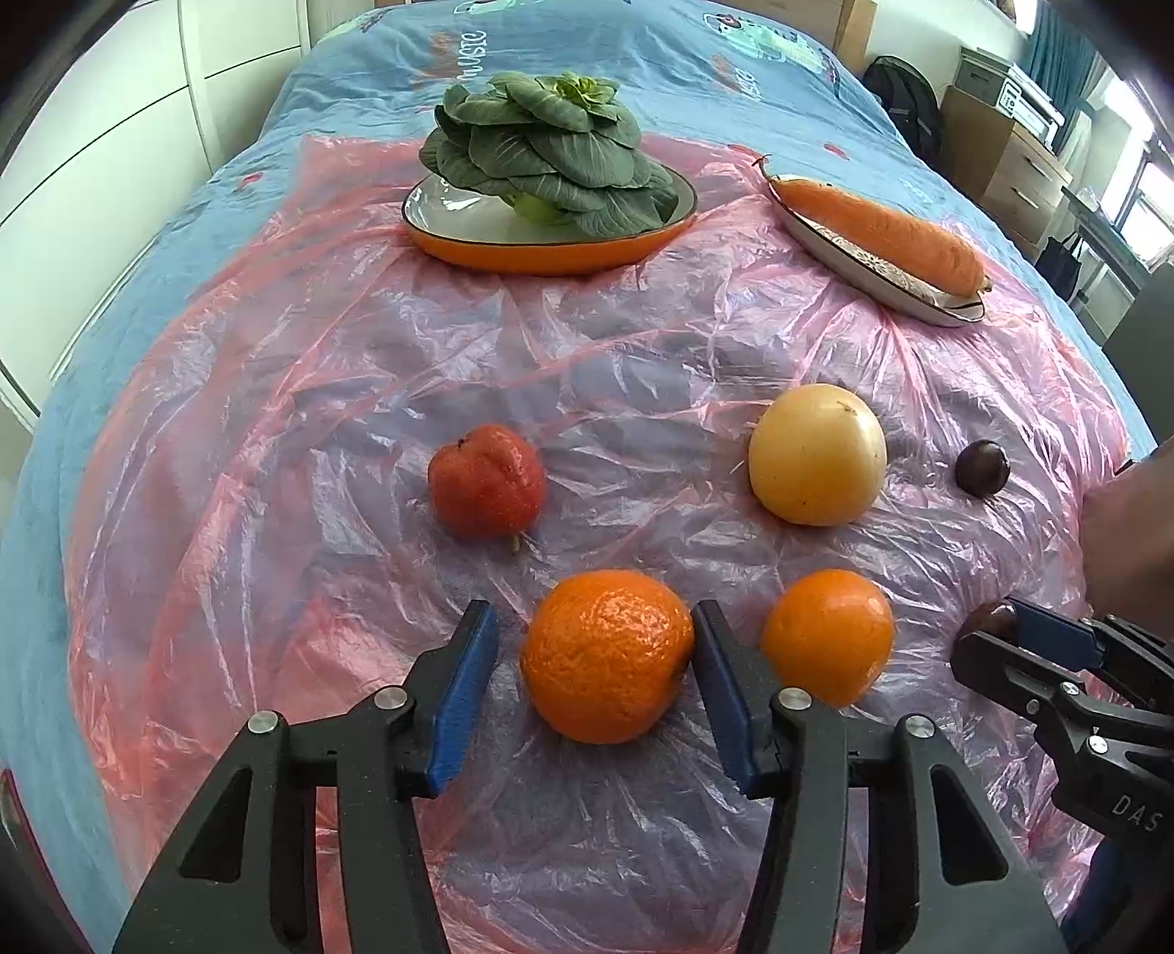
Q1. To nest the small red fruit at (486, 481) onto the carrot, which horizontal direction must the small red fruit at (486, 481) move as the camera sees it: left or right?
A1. Right

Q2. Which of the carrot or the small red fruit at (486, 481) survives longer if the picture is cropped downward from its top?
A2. The small red fruit

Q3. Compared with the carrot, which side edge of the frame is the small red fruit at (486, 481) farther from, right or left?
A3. Right

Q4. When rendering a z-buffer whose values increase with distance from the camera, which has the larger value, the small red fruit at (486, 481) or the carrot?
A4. The carrot

